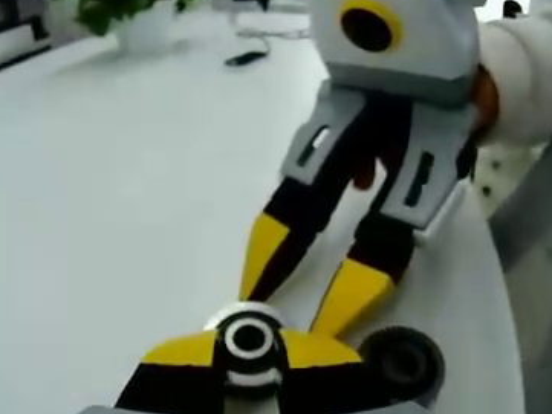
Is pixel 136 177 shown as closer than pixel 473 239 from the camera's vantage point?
No

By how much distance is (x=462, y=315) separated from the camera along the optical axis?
6.11 inches

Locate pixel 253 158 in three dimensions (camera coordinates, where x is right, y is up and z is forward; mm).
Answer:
(-19, 42, 276)

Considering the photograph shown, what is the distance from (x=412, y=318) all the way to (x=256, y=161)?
177 millimetres

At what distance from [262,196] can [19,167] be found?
0.818 ft

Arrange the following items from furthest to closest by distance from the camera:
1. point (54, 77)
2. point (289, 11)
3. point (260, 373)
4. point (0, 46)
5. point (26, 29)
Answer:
1. point (289, 11)
2. point (26, 29)
3. point (0, 46)
4. point (54, 77)
5. point (260, 373)

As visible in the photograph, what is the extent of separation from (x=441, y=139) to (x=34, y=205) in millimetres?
278

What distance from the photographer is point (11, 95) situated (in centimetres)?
45.3

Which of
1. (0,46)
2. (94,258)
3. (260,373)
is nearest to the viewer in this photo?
(260,373)

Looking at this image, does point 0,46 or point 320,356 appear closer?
point 320,356

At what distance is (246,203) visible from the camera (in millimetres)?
226

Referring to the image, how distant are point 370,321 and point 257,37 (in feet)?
2.746

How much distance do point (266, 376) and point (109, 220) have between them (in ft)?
0.501

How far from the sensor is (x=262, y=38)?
788mm

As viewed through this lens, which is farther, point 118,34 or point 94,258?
point 118,34

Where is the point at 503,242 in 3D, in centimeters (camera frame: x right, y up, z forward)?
(17.8, -3.1, 20.7)

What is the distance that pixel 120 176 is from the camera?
0.806ft

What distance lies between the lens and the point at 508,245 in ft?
0.665

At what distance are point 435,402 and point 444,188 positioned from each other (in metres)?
0.097

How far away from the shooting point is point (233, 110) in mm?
361

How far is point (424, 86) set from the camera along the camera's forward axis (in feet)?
0.417

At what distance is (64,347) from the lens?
4.95 inches

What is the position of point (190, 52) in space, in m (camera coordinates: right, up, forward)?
(-0.185, 0.340, 0.642)
